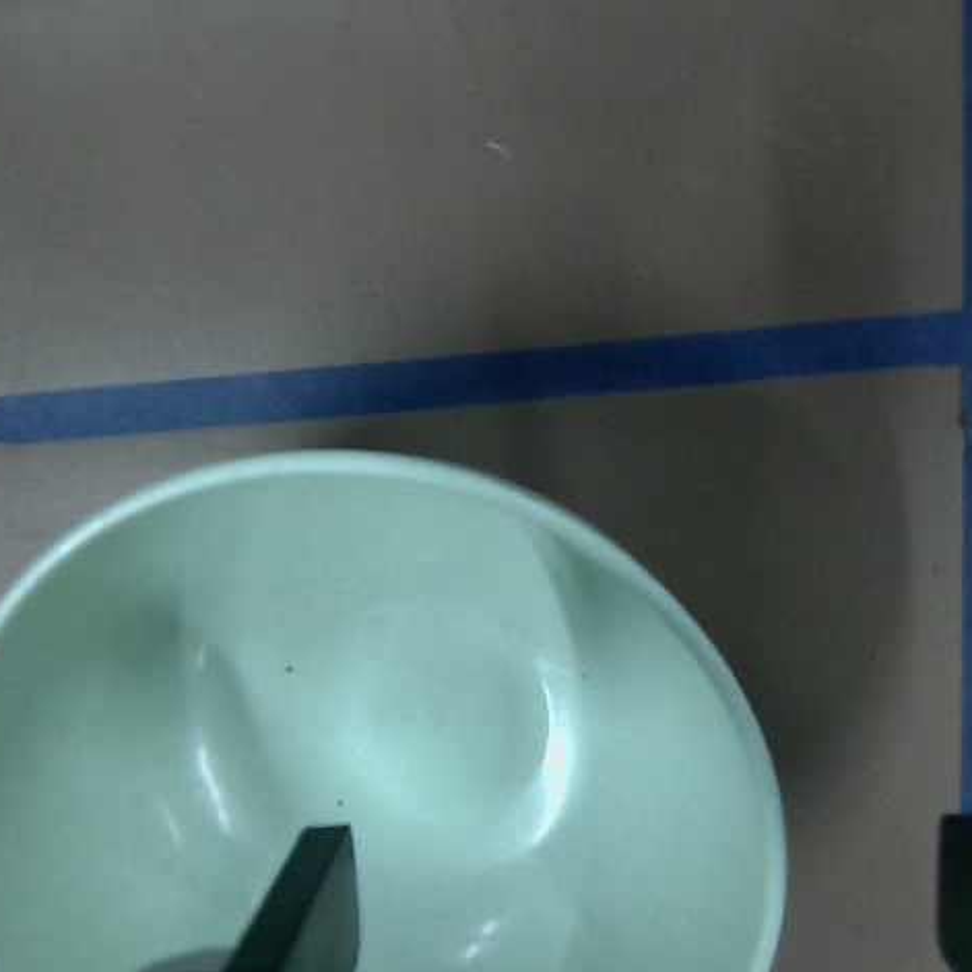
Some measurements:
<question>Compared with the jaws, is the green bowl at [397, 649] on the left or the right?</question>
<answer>left</answer>
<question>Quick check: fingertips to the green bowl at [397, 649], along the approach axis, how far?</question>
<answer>36 mm</answer>
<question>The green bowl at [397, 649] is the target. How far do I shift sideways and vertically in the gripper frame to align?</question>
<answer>left: 47 mm; up: 23 mm</answer>
